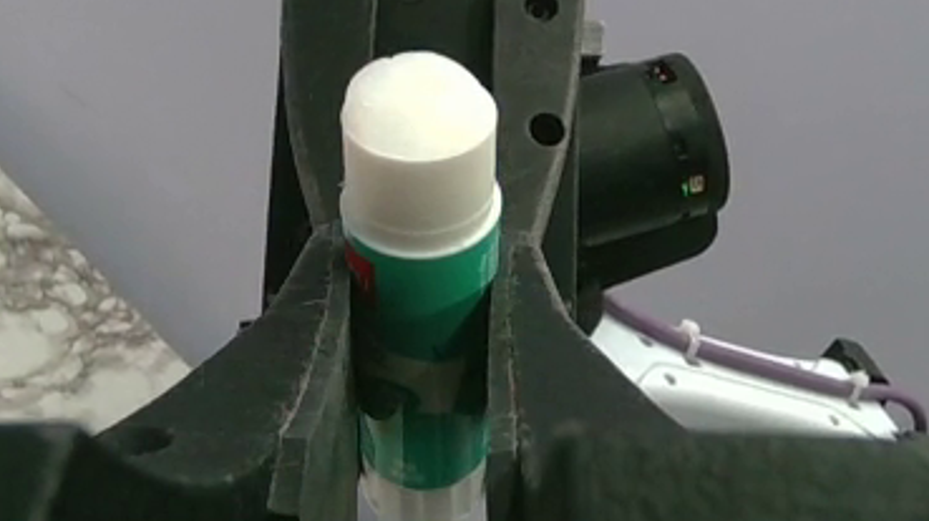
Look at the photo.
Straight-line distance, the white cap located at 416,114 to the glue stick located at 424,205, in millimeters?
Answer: 10 mm
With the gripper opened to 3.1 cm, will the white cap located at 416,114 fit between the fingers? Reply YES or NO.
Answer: YES
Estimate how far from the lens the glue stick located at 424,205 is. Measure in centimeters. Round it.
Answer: 11 cm
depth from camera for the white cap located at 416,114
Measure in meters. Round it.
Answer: 0.11 m
